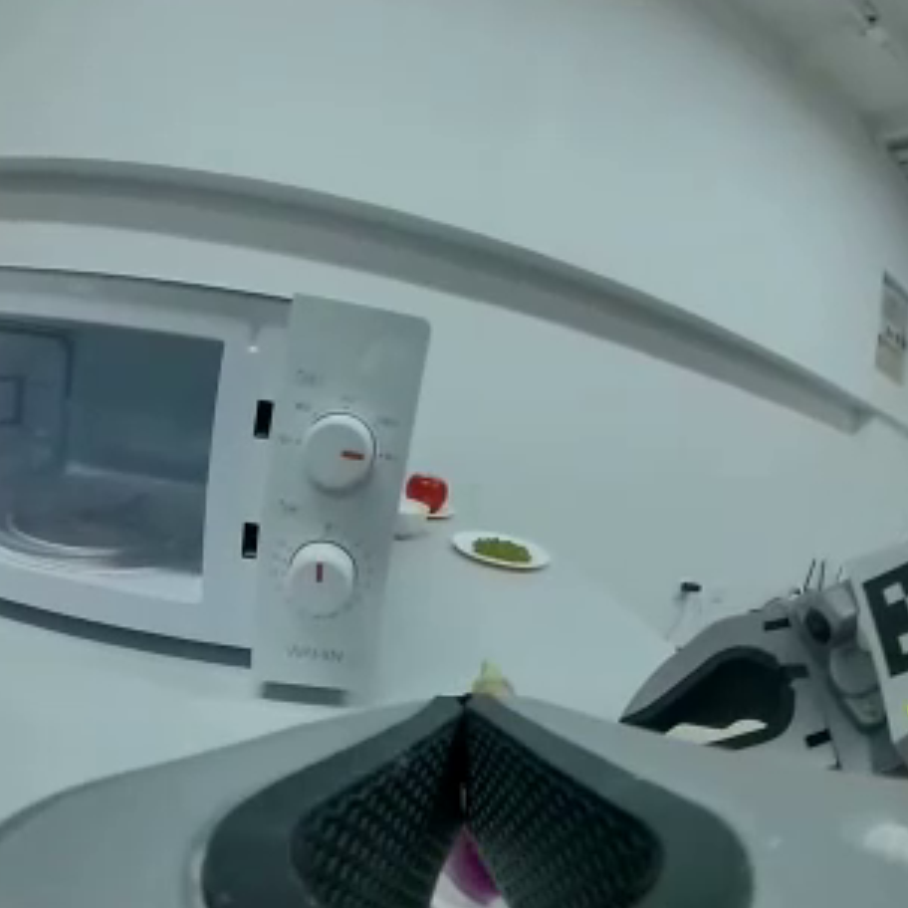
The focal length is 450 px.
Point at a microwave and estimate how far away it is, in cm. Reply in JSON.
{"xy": [64, 461], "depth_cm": 45.1}
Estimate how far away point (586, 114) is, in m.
1.228
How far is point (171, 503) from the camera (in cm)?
44.3
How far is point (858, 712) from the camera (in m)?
0.154
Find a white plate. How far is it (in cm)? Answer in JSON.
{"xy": [461, 539], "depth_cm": 71.8}
